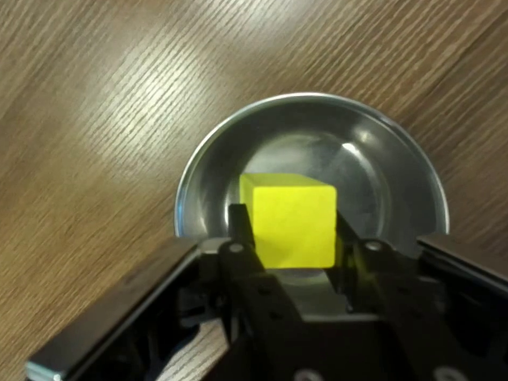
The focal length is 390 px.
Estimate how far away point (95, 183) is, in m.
0.25
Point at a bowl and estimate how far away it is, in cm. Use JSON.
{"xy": [387, 172], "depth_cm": 20.9}
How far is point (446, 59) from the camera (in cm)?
20.5
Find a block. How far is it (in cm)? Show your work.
Position in the image: (293, 226)
Edges: (250, 221), (336, 221)
Span in pixels = 336 - 250 = 86 px
Physical span ≈ 3.3 cm
Distance = focal length · physical span / span in pixels = 390 · 3.3 / 86 = 15.0 cm
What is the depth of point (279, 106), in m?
0.17
